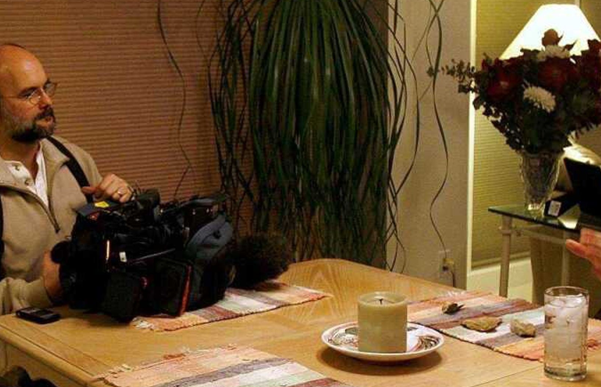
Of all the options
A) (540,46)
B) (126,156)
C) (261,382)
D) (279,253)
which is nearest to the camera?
(261,382)

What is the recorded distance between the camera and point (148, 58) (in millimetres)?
3488

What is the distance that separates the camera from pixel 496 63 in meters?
3.59

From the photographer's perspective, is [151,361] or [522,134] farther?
[522,134]

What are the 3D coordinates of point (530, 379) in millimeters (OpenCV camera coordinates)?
(381, 313, 1799)

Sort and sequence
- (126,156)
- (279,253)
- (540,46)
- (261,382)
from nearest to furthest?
(261,382) < (279,253) < (126,156) < (540,46)

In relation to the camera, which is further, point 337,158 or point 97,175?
point 337,158

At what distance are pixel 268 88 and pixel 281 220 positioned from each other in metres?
0.44

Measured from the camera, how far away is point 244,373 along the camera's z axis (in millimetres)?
1821

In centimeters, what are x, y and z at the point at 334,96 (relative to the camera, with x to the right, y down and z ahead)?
(10, -31, 344)

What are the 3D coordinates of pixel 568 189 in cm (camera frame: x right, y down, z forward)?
(97, -1, 400)

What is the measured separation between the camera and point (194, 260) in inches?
88.9

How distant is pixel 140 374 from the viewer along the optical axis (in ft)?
5.97

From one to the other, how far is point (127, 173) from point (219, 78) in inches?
18.6

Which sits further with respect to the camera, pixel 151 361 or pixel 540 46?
pixel 540 46

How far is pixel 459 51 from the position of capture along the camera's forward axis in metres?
3.80

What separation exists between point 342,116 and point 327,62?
186 mm

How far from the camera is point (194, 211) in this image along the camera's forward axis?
2317 millimetres

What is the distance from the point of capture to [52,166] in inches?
105

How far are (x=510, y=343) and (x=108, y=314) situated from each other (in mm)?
817

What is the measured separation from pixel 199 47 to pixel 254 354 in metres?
1.88

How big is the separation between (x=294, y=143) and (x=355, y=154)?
0.71 ft

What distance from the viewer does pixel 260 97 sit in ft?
11.3
